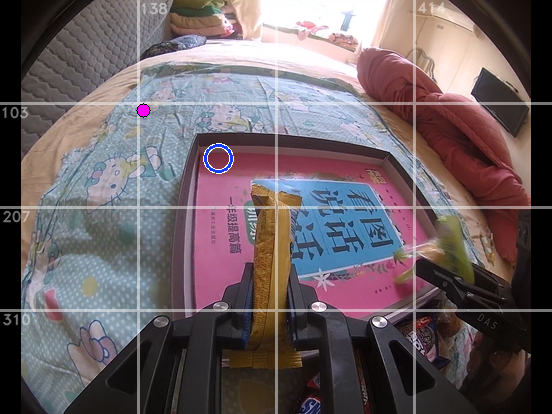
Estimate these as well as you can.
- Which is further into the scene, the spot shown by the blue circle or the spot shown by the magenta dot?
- I'd go with the spot shown by the magenta dot.
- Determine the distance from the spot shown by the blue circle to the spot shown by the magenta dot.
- 8.8 in
